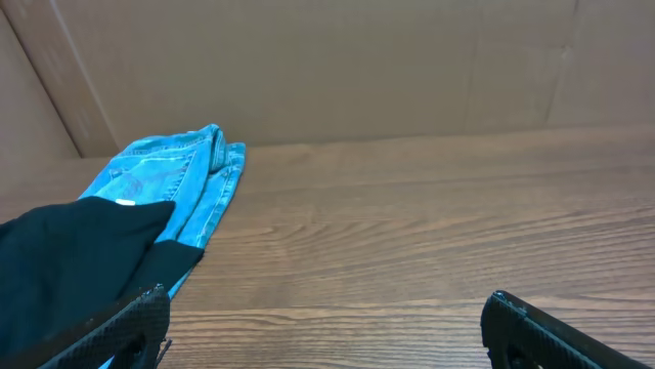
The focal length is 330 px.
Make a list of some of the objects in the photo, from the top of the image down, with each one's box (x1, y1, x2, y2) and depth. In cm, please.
1. blue denim garment: [80, 124, 246, 248]; 48.2 cm
2. black cloth: [0, 197, 203, 357]; 33.7 cm

